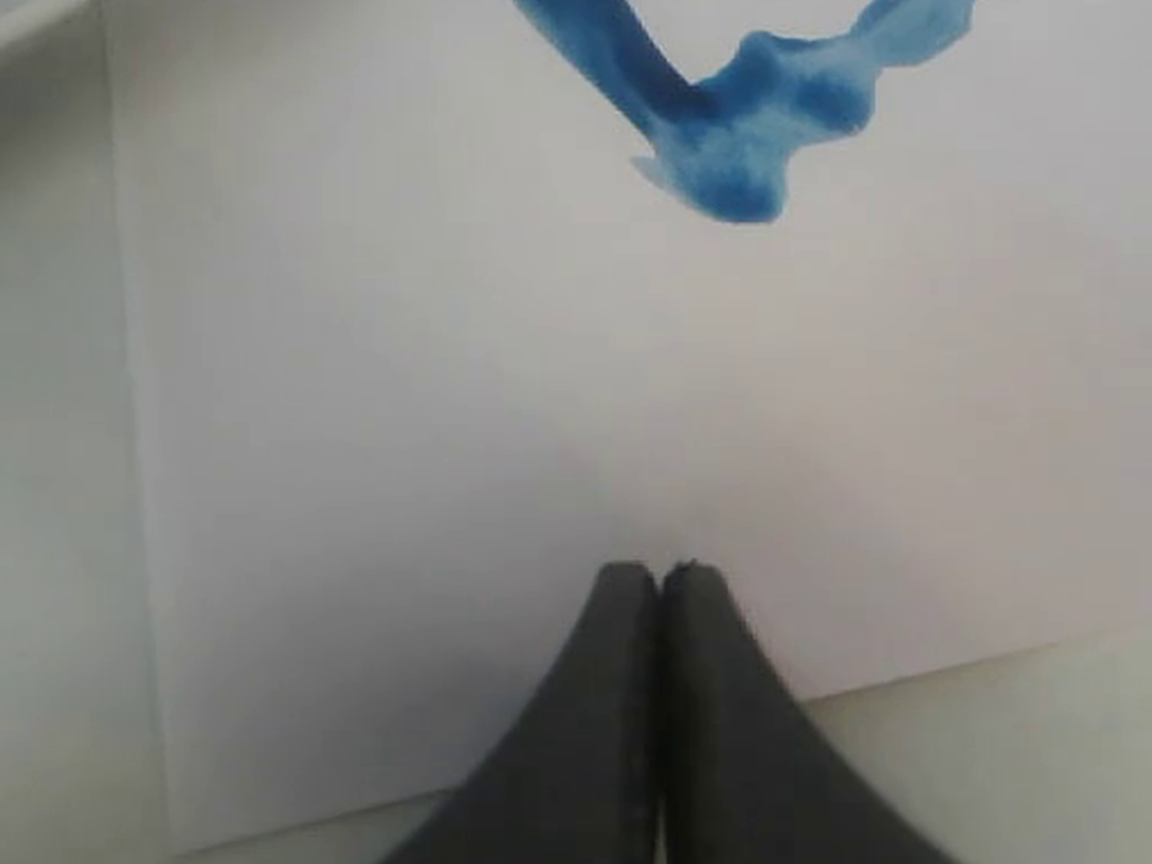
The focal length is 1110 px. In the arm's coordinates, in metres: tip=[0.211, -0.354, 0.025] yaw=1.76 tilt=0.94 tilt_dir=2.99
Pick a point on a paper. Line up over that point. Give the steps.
Paper: pixel (1008, 397)
Where the gripper would land: (624, 669)
Offset right in the image: about 0.063 m
Offset up in the image: about 0.047 m
Image right, in the arm's axes = (cos(yaw), sin(yaw)) = (cos(1.76), sin(1.76)) = (-0.188, 0.982)
Image up, in the arm's axes = (-sin(yaw), cos(yaw)) = (-0.982, -0.188)
Move = offset right * image right + offset up * image up = 0.063 * (-0.188, 0.982) + 0.047 * (-0.982, -0.188) = (-0.058, 0.053) m
Target = tip + move = (0.211, -0.354) + (-0.058, 0.053) = (0.153, -0.301) m
Distance to move = sqrt((-0.058)^2 + 0.053^2) = 0.079 m
Lined up before moving (within 0.02 m)? 0.079 >= 0.02, so no
